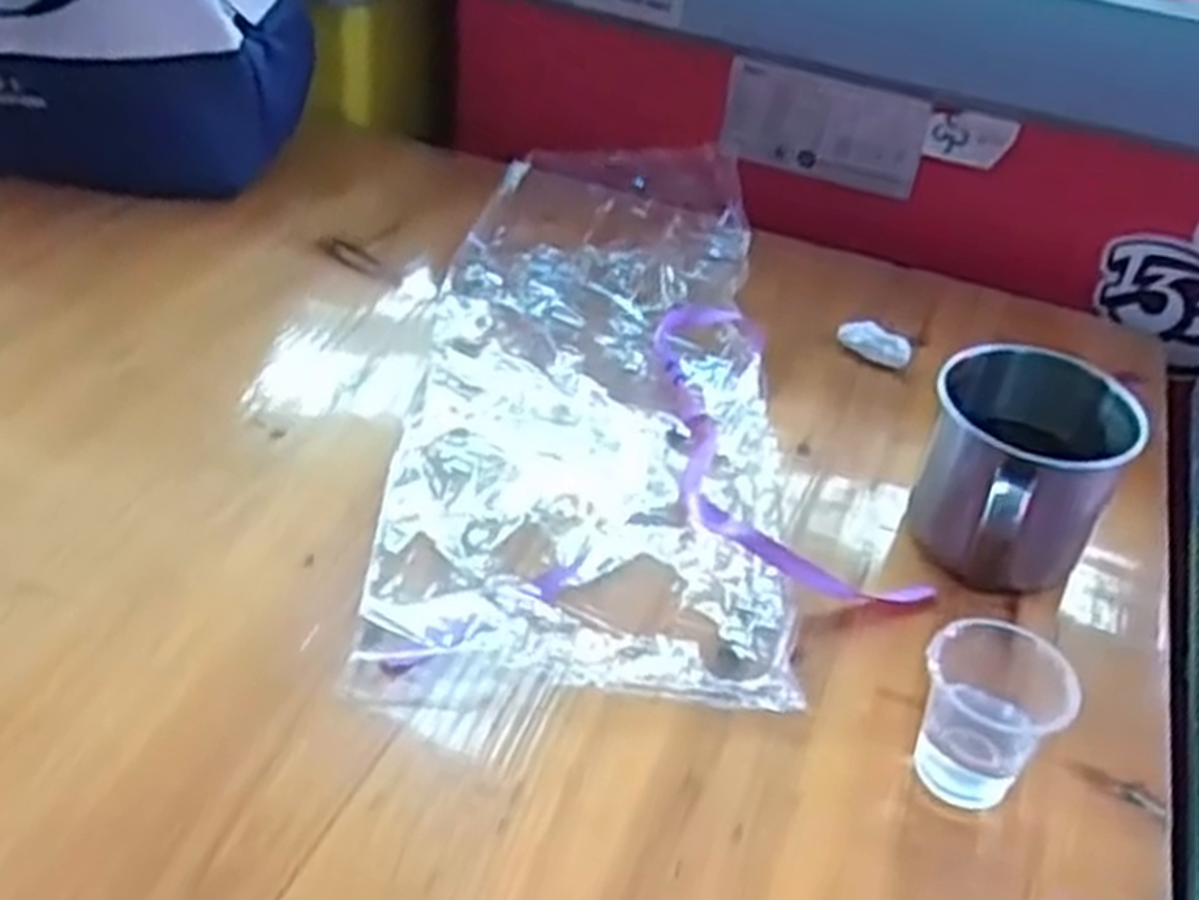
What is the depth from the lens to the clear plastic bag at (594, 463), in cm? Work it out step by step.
Opposite edges: (577, 155), (577, 684)
Physical size across the line of sight ≈ 25.7 cm
Size in pixels = 684 - 155 = 529 px
Focal length ≈ 1250 px
Depth = focal length * physical size / size in pixels = 1250 * 25.7 / 529 = 60.7 cm
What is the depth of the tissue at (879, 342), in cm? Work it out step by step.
Opposite edges: (838, 327), (910, 361)
Physical size across the line of sight ≈ 4.3 cm
Size in pixels = sqrt((910 - 838)^2 + (361 - 327)^2) = 80 px
Depth = focal length * physical size / size in pixels = 1250 * 4.3 / 80 = 67.2 cm
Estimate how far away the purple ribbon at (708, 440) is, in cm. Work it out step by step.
Opposite edges: (681, 306), (891, 610)
Physical size across the line of sight ≈ 17.3 cm
Size in pixels = sqrt((891 - 681)^2 + (610 - 306)^2) = 369 px
Depth = focal length * physical size / size in pixels = 1250 * 17.3 / 369 = 58.6 cm
